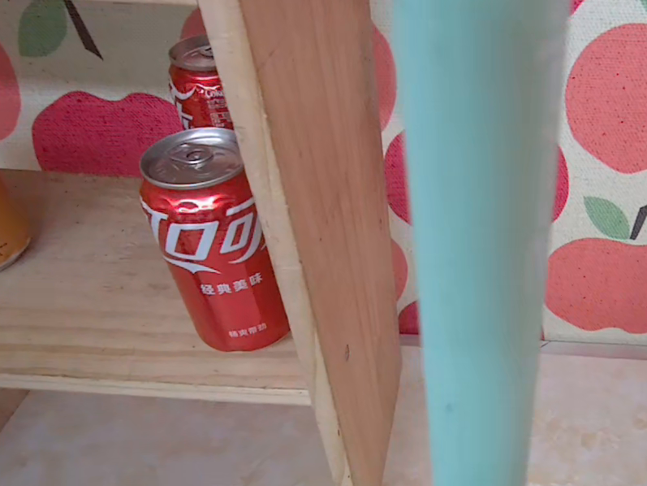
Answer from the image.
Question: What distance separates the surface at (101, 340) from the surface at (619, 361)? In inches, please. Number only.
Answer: 19.7

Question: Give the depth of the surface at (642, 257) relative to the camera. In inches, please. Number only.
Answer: 20.6

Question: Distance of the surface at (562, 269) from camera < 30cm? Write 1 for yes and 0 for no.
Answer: 0

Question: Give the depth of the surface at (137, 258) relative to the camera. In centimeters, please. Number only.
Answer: 45.7

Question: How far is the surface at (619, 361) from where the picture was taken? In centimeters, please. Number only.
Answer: 55.3

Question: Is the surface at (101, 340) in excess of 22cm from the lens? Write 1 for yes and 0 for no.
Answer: 1

